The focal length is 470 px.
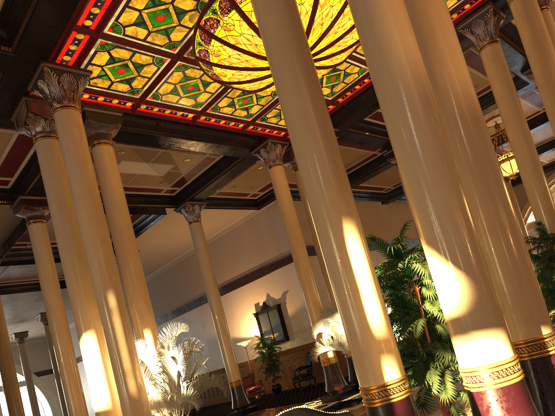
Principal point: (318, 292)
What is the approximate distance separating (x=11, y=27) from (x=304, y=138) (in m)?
4.81

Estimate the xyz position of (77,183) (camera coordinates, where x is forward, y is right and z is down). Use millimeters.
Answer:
(6296, -3185, -1451)

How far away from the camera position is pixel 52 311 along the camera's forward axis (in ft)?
31.6

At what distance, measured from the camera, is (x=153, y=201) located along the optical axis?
12.4 m

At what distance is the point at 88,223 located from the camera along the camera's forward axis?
6.24 meters

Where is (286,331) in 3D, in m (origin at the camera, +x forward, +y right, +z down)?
(15.91, -0.91, 1.35)

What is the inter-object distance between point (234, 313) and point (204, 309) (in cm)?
190

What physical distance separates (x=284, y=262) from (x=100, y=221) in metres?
9.51

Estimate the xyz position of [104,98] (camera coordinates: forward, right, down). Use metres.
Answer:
(7.83, -3.54, -3.21)

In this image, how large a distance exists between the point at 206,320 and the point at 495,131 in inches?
485

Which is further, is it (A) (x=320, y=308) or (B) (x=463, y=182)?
(A) (x=320, y=308)

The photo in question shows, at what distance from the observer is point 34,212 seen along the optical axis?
32.4 feet

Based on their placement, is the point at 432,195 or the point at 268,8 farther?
the point at 268,8

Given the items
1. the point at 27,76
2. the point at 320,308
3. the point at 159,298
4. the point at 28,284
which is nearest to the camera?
the point at 27,76

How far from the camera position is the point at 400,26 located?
304cm

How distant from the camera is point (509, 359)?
281 centimetres

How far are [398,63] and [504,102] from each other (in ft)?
19.1

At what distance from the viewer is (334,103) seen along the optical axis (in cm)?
1019

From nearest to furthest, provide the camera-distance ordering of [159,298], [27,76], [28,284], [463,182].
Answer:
[463,182] < [27,76] < [28,284] < [159,298]

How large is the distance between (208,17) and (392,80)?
15.5ft

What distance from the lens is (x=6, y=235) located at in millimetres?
12485

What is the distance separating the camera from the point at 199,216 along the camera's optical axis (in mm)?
12900

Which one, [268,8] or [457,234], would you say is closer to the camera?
[457,234]
